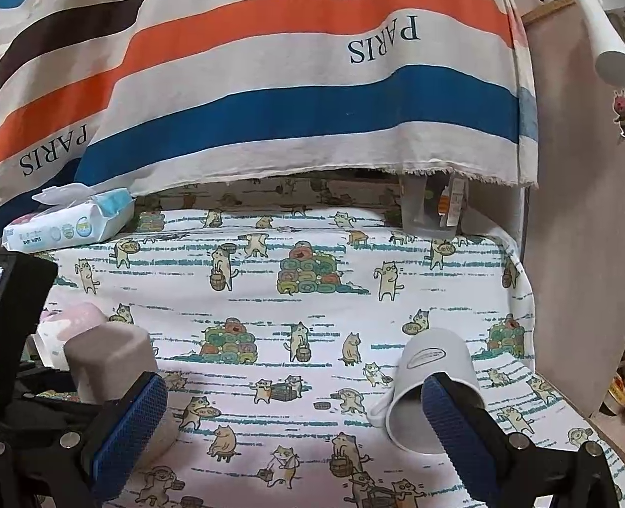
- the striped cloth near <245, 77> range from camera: 32.9 centimeters.
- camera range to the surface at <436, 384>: 9.7 centimeters.
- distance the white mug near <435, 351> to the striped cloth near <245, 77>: 36.5 centimeters.
